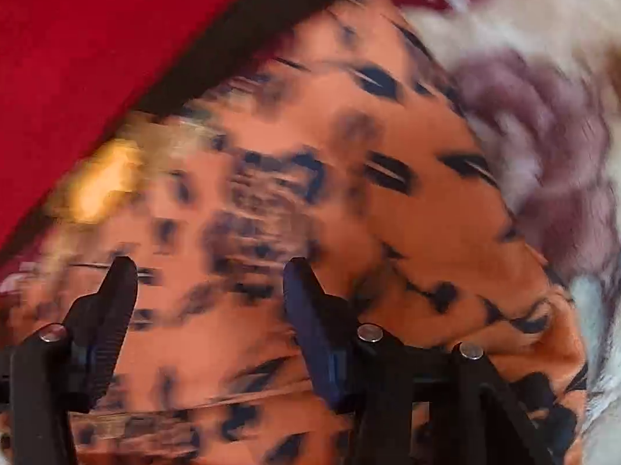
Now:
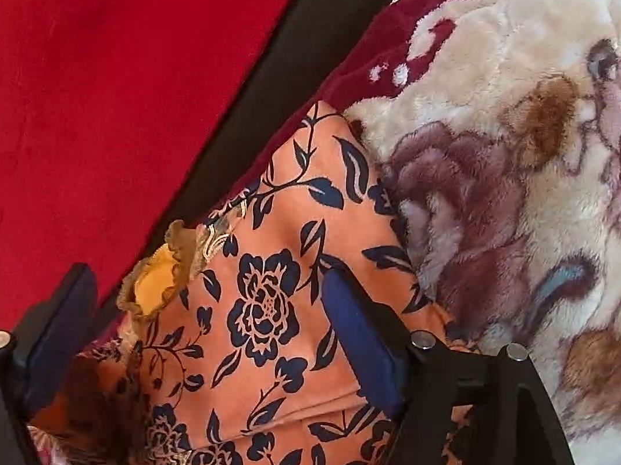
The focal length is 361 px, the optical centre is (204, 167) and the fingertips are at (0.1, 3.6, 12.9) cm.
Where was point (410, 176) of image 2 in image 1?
[478, 89]
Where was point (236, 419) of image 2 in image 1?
[206, 378]
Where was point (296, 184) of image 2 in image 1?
[339, 68]
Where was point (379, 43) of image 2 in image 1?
out of view
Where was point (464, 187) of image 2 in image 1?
[542, 116]
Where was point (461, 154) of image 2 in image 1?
[536, 80]
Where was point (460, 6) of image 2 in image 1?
out of view
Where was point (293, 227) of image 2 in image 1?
[326, 117]
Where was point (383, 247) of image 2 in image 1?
[460, 153]
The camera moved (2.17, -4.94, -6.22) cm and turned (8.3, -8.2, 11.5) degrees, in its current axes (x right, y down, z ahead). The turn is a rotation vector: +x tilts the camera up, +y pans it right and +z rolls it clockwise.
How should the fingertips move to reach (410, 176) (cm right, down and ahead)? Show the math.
Match in image 1: (478, 89)
Lens distortion: too large to triangulate
Estimated depth ≈ 18.2 cm
Right of the camera ≈ 11.8 cm
Down from the camera ≈ 0.5 cm
From the fingertips = (right, down, depth) - fingertips = (11.8, 0.5, 18.2) - (0.1, 3.6, 12.9) = (11.7, -3.1, 5.3) cm
Would closing now pinch that exact spot? no
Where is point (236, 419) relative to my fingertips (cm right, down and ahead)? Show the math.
Match in image 1: (206, 378)
Lens distortion: noticeable, but triangulation still works here
Without the rotation = (206, 378) rotated by (-8.3, 8.2, -11.5) degrees = (314, 450)
Disparity in x = 314 - 236 = 78 px
Pixels from centre = 314 - 204 = 110 px
Depth = (focal length · move right - pixels from centre · move ahead) / disparity = (361 · 2.17 - 110 · (-6.22)) / 78 = (783.37 - (-684.2)) / 78 = 1467.57 / 78 = 18.8 cm
Right of the camera ≈ 2.1 cm
Down from the camera ≈ 16.1 cm
From the fingertips = (right, down, depth) - fingertips = (2.1, 16.1, 18.8) - (0.1, 3.6, 12.9) = (2.0, 12.5, 5.9) cm
Would closing now pinch that exact spot? no
